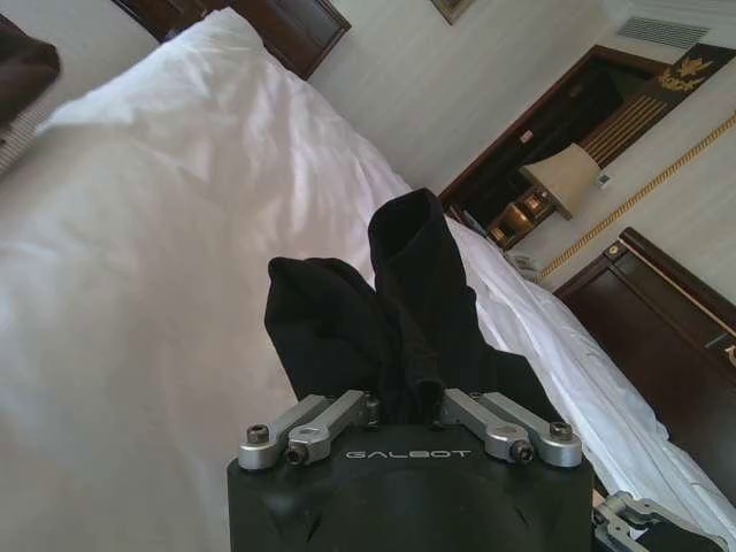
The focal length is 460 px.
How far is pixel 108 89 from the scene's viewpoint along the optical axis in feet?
1.647

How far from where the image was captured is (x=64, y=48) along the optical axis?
88.0 cm

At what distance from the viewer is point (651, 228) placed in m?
2.383

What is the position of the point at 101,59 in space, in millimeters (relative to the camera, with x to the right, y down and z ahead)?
(-577, -480, 972)

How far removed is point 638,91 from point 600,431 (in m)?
2.743

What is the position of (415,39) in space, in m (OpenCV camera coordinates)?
(0.334, -1.768, 3.301)

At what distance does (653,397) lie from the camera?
77.63 inches

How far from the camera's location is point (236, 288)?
0.406 meters

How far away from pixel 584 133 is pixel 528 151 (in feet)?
1.445

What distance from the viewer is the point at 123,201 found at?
32.3 cm

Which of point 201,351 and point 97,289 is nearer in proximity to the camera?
point 97,289

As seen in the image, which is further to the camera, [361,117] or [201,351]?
[361,117]

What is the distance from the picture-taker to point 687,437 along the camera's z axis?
1811mm

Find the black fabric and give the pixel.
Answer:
(380, 316)

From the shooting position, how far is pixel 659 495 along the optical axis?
0.929 m

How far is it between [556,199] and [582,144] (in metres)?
0.699

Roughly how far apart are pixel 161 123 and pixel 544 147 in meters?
3.739
